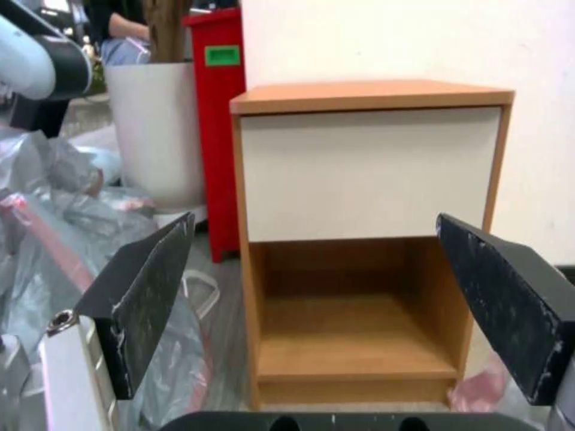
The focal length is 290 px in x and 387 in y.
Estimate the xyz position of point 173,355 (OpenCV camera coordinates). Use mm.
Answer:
(-234, 214, 595)

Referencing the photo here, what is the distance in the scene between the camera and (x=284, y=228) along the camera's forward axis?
0.452 m

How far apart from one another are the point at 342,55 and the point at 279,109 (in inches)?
15.18

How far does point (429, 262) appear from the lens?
63.9 cm

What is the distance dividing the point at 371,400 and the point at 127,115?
37.07 inches

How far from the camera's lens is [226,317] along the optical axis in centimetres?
76.7

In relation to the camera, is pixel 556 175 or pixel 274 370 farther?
pixel 556 175

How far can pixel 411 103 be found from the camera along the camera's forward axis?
1.258ft

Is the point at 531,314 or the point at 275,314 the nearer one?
the point at 531,314

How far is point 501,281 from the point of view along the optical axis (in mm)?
85

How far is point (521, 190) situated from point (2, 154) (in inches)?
51.49

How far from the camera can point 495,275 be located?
0.288 ft

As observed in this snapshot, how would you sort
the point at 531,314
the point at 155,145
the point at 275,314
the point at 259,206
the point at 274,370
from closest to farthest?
the point at 531,314 < the point at 259,206 < the point at 274,370 < the point at 275,314 < the point at 155,145

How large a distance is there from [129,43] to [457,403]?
1820mm

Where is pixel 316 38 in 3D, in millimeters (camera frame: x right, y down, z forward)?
(67, -315, 690)

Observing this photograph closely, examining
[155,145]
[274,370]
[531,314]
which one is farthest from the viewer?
[155,145]

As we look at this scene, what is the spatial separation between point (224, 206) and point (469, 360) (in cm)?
72.3

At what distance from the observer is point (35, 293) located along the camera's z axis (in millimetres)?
516

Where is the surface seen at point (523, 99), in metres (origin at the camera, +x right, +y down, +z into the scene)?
(0.576, -0.214, 0.711)

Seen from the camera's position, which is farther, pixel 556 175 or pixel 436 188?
pixel 556 175

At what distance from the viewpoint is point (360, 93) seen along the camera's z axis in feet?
1.375

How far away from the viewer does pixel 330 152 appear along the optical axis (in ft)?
1.360

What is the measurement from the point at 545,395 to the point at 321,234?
1.249 ft
